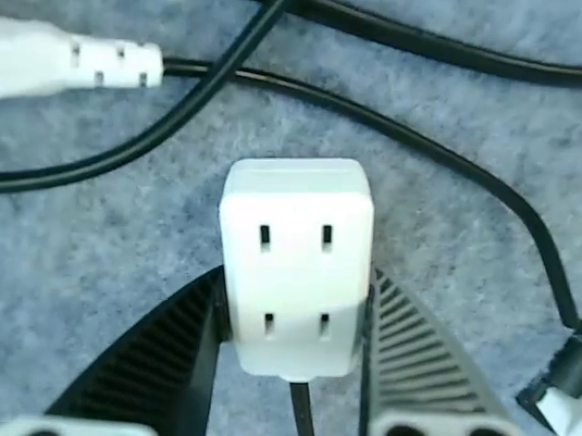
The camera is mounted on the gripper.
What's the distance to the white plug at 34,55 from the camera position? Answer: Looks like 3.6 inches.
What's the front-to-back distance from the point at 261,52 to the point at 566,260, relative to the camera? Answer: The gap is 1.8 inches.
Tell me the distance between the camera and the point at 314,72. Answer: 4.5 inches from the camera.
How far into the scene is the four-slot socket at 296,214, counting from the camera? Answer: Roughly 4.0 inches from the viewpoint.
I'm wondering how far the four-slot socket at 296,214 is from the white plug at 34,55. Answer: I'd say 2.3 inches.
